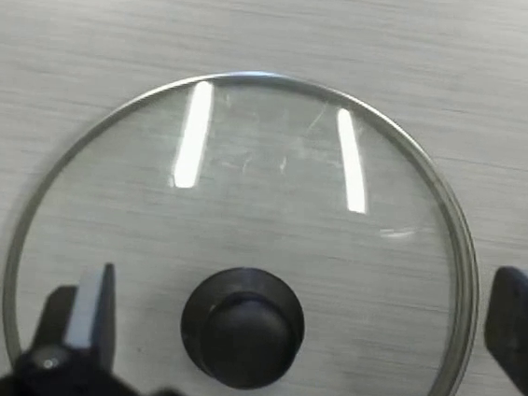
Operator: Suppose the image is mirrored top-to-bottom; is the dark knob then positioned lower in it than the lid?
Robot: No.
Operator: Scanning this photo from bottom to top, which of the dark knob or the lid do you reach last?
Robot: The lid.
